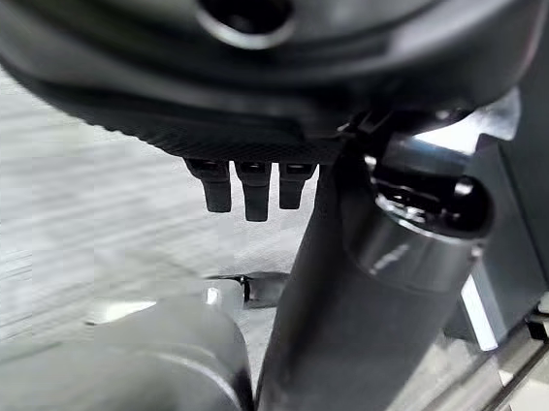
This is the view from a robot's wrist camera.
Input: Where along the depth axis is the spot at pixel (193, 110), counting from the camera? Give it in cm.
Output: 6.4
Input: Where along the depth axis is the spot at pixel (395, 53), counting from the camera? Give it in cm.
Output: 5.1
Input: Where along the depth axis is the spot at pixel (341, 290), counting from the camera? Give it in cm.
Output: 8.4
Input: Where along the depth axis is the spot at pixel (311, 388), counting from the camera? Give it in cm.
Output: 10.5
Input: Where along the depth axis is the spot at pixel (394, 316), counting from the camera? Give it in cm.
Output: 8.1
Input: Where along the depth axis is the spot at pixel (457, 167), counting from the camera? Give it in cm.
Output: 7.5
